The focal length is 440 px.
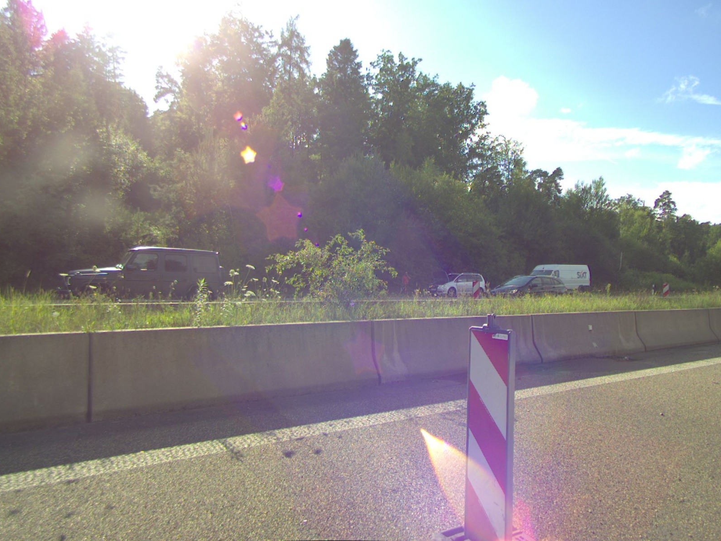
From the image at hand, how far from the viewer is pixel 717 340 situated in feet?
37.9

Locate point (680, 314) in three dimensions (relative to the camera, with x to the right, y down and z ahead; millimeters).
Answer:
(7857, 1056, 11389)

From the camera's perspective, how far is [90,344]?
4.35 metres

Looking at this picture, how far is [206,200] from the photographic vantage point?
2801cm

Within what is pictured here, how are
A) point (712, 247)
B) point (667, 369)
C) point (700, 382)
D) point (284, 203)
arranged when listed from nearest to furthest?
point (700, 382), point (667, 369), point (284, 203), point (712, 247)

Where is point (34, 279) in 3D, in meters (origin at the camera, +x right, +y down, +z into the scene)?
(-16.16, 0.41, 21.11)

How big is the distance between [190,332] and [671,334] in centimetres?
1102

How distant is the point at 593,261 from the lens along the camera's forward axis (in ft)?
164

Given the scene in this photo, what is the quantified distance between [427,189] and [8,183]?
1076 inches

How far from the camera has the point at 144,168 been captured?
36.5m

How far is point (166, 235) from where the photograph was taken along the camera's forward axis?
2735cm

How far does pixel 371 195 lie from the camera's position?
32.9 metres

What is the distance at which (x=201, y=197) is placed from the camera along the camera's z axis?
26.6 meters

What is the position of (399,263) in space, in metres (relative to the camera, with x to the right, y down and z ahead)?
(2.94, -0.54, 33.74)

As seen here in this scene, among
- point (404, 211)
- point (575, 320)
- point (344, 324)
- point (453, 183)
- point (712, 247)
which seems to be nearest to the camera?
point (344, 324)

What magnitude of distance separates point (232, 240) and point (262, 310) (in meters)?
22.9

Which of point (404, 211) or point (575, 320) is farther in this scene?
point (404, 211)

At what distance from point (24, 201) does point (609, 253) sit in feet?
183

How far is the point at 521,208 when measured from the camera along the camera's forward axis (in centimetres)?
4297

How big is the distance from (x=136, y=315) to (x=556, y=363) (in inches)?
262

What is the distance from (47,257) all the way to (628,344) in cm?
2337

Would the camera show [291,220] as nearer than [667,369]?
No
